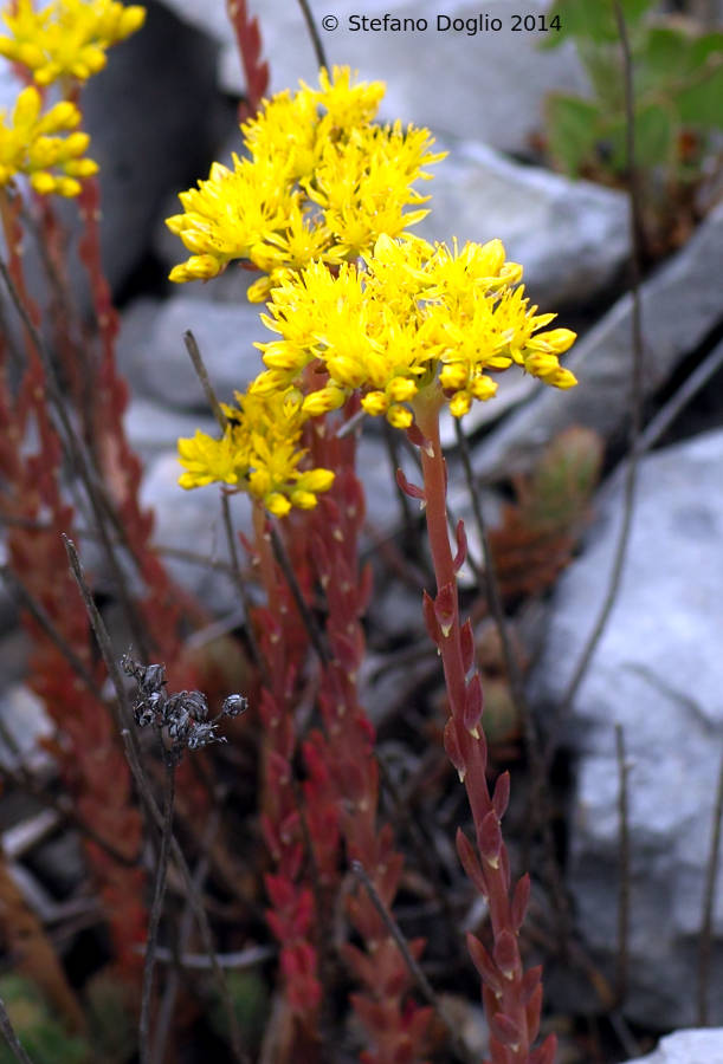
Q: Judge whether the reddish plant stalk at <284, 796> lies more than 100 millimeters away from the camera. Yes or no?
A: Yes.
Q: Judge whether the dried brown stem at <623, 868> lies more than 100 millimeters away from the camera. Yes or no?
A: Yes.
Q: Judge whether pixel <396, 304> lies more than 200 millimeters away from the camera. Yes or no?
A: No.
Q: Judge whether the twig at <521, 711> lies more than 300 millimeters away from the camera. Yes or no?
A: No.
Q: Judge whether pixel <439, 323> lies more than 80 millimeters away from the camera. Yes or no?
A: Yes.
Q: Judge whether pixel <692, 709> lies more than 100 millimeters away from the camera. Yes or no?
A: Yes.
